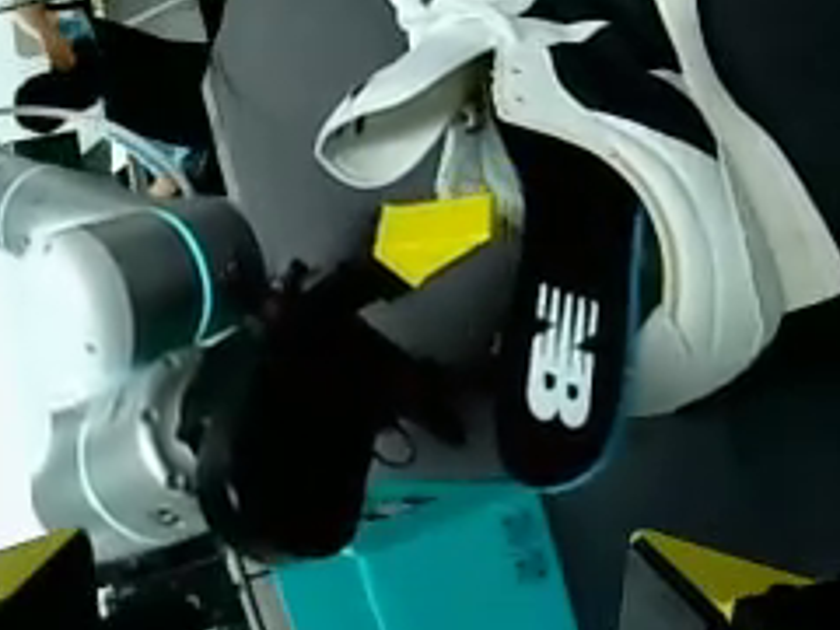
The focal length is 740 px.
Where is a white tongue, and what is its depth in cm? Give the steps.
Position in the image: (379, 134)
Endpoints: (335, 177), (483, 29)
Apparent span = sqrt((483 - 335)**2 + (177 - 29)**2) = 209 px
Real span ~ 8.4 cm
Distance from the camera = focal length * real span / apparent span = 740 * 8.4 / 209 = 29.7 cm
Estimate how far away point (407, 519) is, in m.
0.52
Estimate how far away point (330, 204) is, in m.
0.76
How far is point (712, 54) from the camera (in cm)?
29.0
